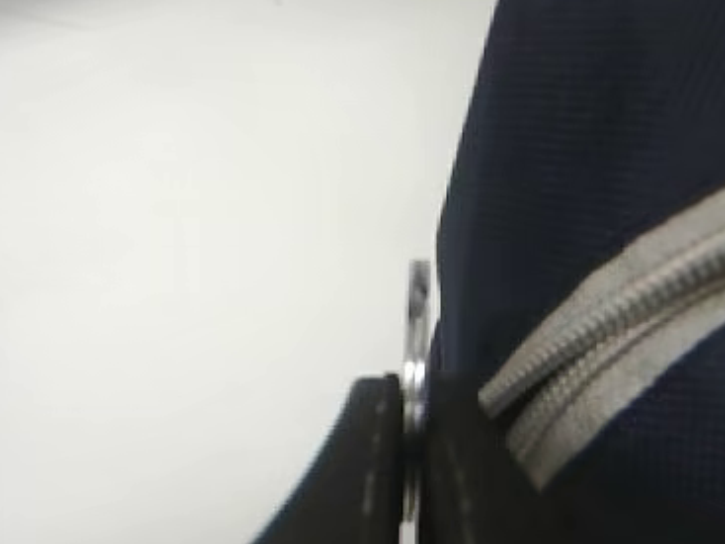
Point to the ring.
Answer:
[417,347]

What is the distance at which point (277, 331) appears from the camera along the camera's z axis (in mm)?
353

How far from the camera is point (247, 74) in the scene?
430mm

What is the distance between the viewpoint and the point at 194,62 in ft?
1.44

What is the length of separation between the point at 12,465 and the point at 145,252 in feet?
0.30

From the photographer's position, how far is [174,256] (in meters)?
0.38

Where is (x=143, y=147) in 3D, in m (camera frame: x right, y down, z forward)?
(-0.092, -0.052, 0.413)

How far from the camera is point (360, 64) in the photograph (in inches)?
16.69

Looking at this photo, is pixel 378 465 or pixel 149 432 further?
pixel 149 432

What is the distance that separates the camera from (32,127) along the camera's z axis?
42.8 cm

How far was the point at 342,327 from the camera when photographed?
35.0 centimetres

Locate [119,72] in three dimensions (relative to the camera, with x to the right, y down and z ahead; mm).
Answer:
(-108, -90, 440)

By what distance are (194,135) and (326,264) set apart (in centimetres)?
9.2

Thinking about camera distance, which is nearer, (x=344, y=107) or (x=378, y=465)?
(x=378, y=465)

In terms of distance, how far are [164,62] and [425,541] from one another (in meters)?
0.37

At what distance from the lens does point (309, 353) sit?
1.138ft

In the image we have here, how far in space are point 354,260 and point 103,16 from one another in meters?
0.19
